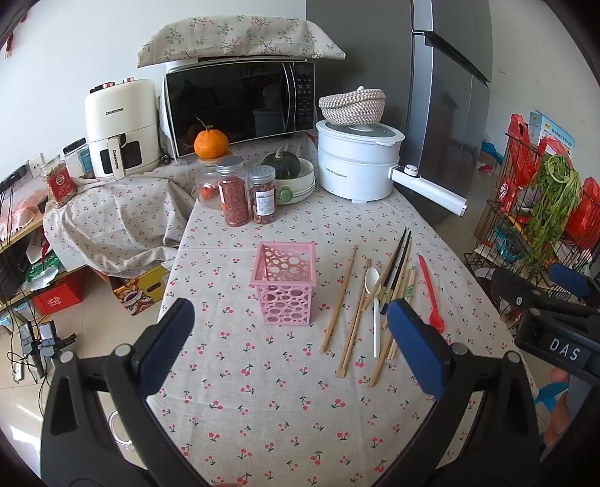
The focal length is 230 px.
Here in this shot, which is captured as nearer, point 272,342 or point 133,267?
point 272,342

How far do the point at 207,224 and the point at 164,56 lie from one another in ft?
1.39

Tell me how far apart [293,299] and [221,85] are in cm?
55.4

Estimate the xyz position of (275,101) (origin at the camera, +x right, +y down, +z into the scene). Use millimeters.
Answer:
(-41, -397, 600)

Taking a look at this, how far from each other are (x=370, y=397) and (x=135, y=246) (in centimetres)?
69.6

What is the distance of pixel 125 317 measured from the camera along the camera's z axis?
2.085 ft

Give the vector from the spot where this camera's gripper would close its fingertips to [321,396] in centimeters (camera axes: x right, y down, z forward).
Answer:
(3.9, 16.4, 10.1)

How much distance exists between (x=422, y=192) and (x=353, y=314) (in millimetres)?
331

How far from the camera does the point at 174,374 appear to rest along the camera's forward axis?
0.25 metres

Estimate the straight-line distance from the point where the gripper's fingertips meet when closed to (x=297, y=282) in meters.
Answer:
0.13

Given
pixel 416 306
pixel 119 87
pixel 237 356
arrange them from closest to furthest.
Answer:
pixel 237 356 → pixel 416 306 → pixel 119 87

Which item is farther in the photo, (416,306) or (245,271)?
(245,271)

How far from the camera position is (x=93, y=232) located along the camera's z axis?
492mm

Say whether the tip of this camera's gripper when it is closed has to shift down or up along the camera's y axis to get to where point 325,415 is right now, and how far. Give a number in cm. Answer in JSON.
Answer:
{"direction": "down", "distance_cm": 17.9}

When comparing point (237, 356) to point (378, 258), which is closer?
point (237, 356)

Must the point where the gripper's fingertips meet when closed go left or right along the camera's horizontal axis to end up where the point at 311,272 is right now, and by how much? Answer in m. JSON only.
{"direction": "right", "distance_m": 0.026}

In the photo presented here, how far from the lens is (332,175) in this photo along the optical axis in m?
0.56

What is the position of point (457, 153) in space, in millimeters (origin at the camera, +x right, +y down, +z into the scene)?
(706, -346, 739)

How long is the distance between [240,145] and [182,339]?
67.0 centimetres

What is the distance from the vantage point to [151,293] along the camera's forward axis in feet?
2.17

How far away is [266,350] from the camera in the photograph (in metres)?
0.29

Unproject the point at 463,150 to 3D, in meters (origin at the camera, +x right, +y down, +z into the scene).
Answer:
(0.784, -0.385, 0.769)

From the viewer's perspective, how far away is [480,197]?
51.43 inches

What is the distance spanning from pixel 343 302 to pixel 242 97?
56.9 centimetres

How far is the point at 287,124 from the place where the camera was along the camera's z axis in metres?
0.66

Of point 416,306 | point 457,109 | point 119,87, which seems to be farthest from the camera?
point 457,109

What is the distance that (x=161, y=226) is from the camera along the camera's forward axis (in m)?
0.62
